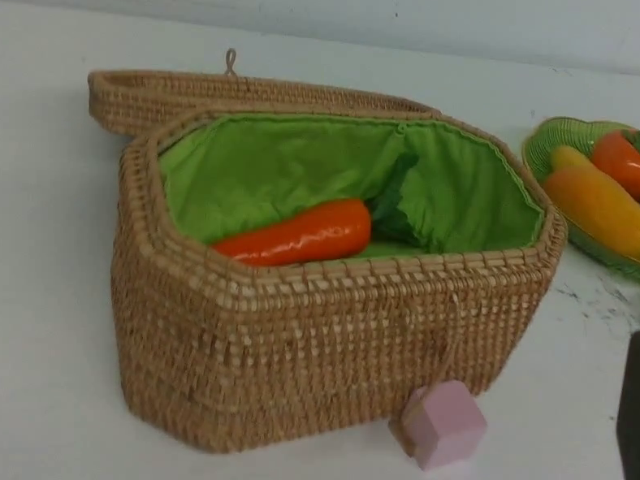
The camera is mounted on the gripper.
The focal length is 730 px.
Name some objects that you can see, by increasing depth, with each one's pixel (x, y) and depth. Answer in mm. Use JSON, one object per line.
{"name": "brown wicker basket", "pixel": [218, 353], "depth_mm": 378}
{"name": "pink block", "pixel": [448, 426], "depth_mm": 439}
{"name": "orange carrot", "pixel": [343, 227], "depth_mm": 510}
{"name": "wicker basket lid", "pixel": [127, 102], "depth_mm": 520}

